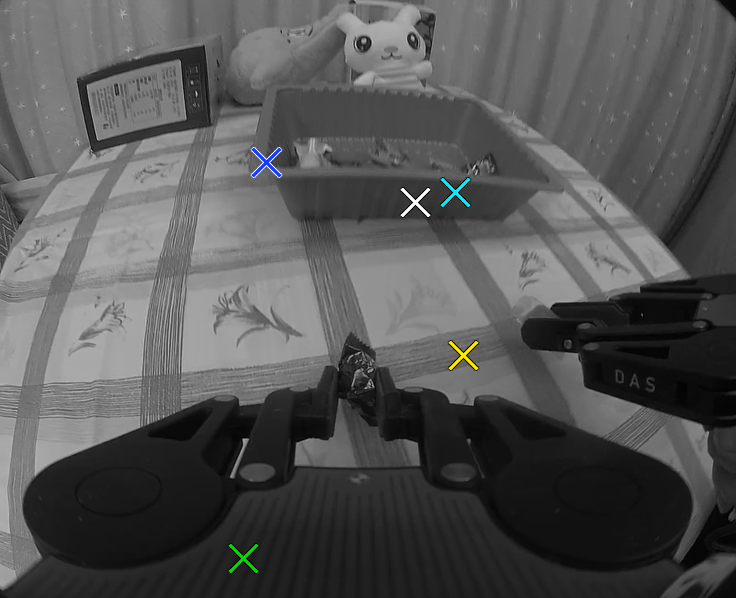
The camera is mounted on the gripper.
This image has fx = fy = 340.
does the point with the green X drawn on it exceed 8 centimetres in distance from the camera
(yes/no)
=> No.
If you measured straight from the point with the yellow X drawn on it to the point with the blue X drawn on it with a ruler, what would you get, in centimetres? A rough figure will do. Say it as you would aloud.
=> Twenty centimetres.
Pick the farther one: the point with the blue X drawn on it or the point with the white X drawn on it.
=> The point with the white X drawn on it.
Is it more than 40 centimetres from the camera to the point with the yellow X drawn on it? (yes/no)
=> No.
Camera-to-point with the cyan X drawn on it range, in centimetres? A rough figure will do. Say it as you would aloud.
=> Twenty-seven centimetres.
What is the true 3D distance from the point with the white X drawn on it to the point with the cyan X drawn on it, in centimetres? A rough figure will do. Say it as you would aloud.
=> Four centimetres.
